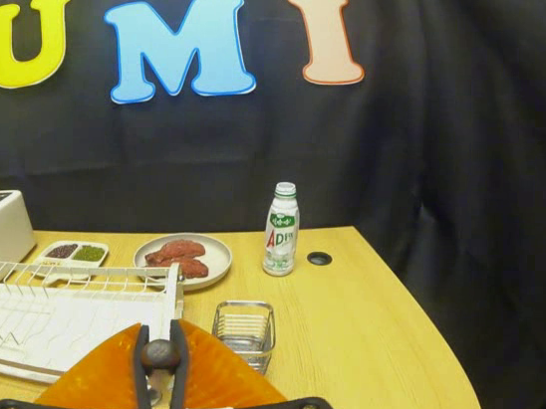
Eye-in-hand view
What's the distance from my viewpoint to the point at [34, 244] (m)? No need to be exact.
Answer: Estimated at 0.63 meters.
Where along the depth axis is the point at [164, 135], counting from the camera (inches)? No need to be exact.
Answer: I'd say 29 inches.
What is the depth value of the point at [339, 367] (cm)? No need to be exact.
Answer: Somewhere near 40 centimeters.
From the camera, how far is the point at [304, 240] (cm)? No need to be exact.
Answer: Around 81 centimeters.
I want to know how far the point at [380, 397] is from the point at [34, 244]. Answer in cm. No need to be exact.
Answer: Estimated: 80 centimeters.
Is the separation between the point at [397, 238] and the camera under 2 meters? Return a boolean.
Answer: True
